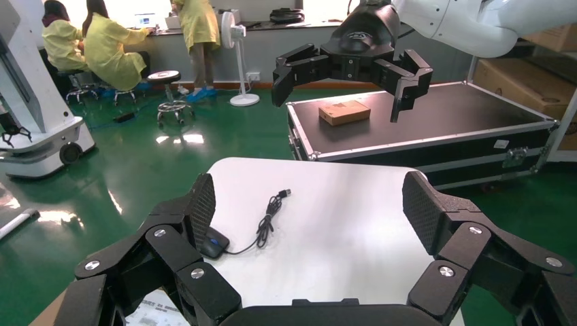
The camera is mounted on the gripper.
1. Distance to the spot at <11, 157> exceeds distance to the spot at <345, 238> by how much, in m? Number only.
1.50
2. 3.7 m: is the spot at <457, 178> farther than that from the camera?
No
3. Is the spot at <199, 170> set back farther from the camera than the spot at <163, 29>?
No
